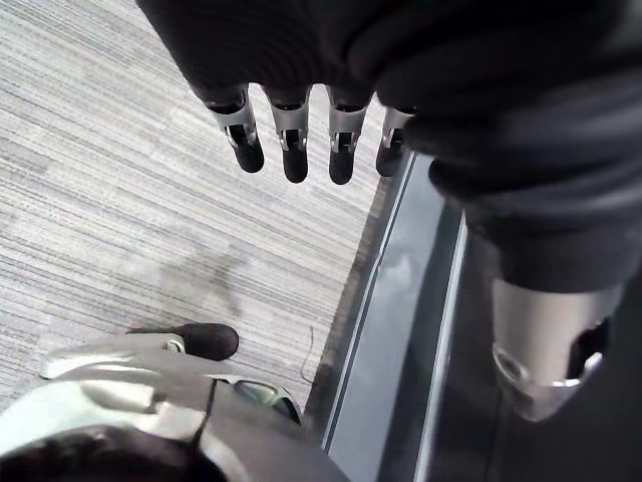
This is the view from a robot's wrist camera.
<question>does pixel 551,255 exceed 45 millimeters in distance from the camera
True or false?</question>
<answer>true</answer>
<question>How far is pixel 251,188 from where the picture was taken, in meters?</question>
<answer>0.640 meters</answer>
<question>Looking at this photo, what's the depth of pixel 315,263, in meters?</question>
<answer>0.664 meters</answer>
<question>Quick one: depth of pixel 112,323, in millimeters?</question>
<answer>514 millimeters</answer>
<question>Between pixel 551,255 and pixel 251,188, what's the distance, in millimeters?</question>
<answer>626 millimeters</answer>
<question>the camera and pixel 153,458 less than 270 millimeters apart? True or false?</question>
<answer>true</answer>
